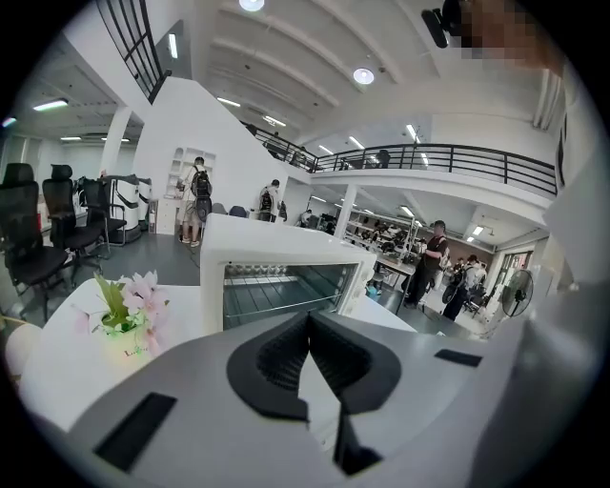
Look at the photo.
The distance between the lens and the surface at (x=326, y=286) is 0.44 m.
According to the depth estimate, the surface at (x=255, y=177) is 3.53 m from the camera.
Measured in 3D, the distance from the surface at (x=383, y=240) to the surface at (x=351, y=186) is 1.87 m.
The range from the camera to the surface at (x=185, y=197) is 2.51 m.
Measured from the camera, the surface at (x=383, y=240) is 3.73 m away.
